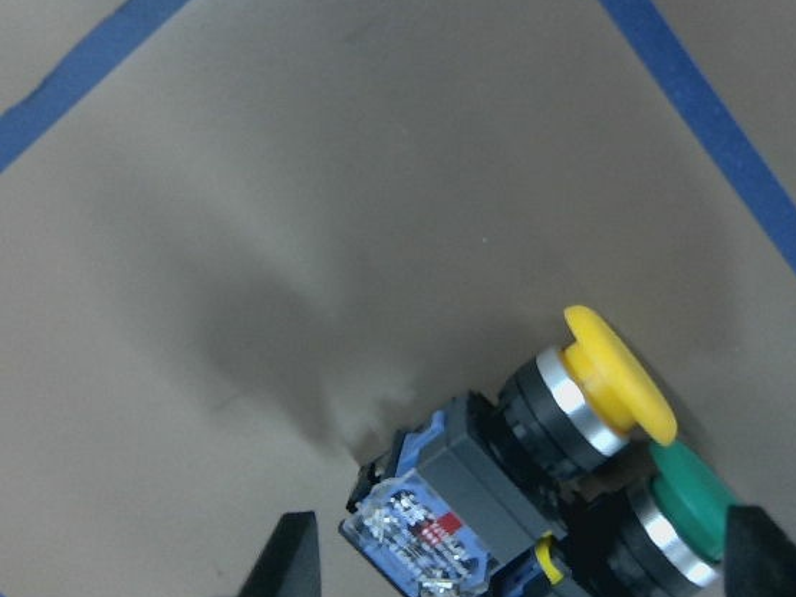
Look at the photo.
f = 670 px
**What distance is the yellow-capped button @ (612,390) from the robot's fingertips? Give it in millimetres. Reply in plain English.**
Estimated at 40 millimeters.

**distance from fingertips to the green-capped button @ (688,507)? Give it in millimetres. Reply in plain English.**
Approximately 42 millimeters.

